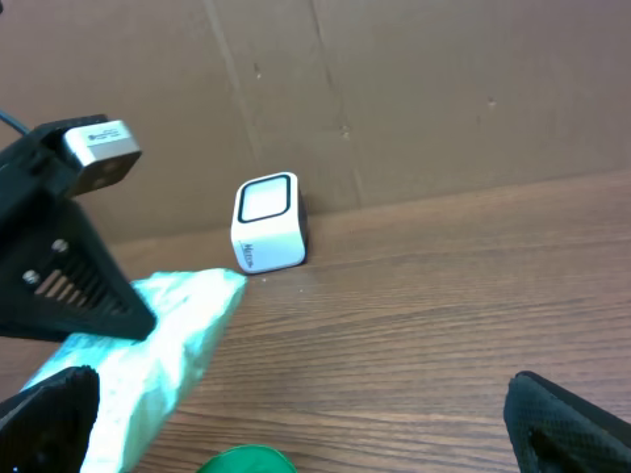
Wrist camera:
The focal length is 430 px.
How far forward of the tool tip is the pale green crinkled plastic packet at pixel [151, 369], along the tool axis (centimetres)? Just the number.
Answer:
8.0
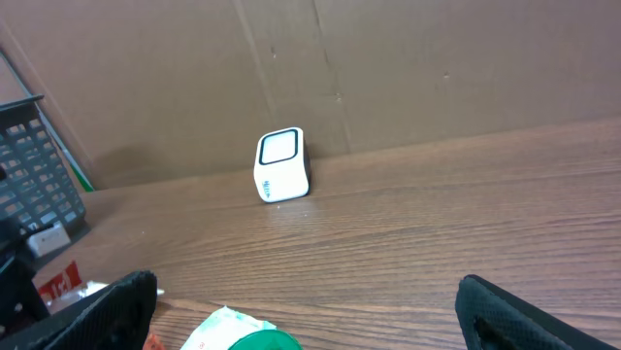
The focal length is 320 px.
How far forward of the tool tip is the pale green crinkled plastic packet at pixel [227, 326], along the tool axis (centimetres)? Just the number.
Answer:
13.5
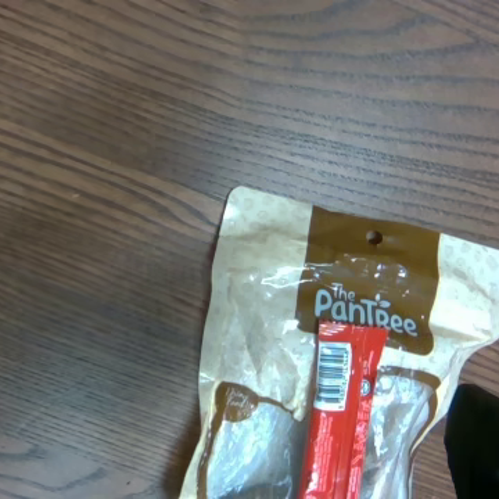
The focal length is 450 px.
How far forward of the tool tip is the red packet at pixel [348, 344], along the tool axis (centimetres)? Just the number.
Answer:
10.1
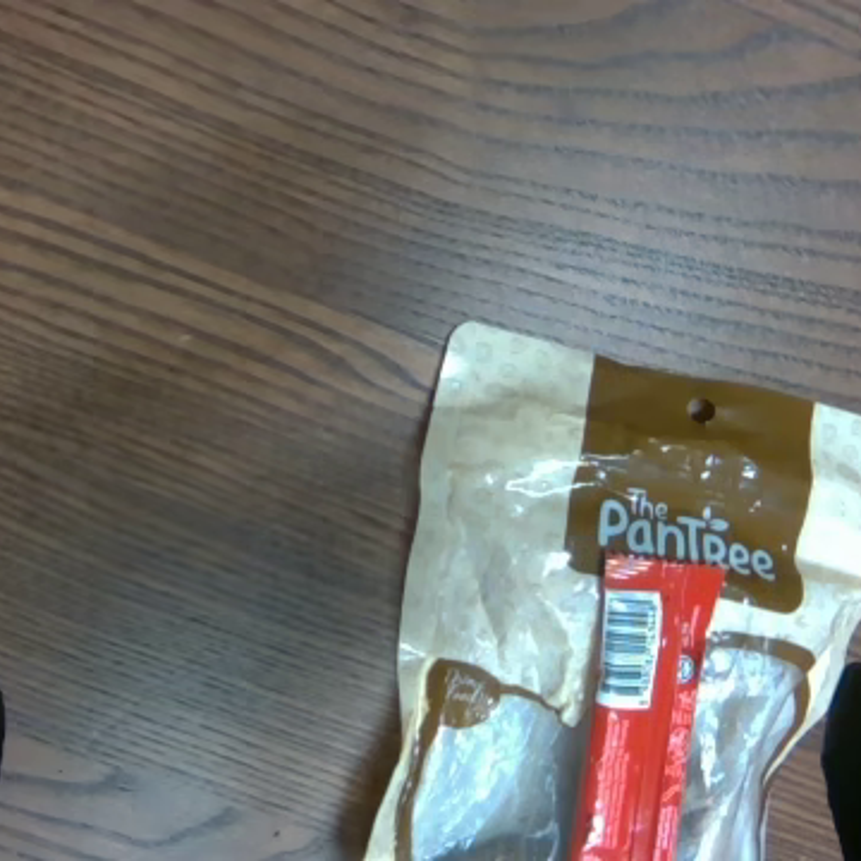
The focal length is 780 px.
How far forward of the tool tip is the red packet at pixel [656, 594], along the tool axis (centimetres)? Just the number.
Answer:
10.1
